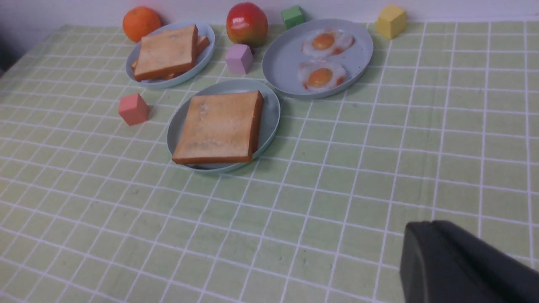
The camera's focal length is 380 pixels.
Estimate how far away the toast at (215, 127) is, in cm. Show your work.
Real span ~ 11.6 cm
Edge pixels: (183, 129), (260, 126)
Apparent span = sqrt((260 - 183)**2 + (129 - 126)**2) = 77 px
Distance = focal length * real span / apparent span = 380 * 11.6 / 77 = 57.2 cm
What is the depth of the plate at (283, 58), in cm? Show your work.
Real span ~ 18.5 cm
Edge pixels: (265, 76), (372, 41)
Apparent span = sqrt((372 - 265)**2 + (76 - 41)**2) = 113 px
Distance = focal length * real span / apparent span = 380 * 18.5 / 113 = 62.2 cm
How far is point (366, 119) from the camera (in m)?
0.549
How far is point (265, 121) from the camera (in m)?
0.592
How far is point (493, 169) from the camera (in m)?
0.453
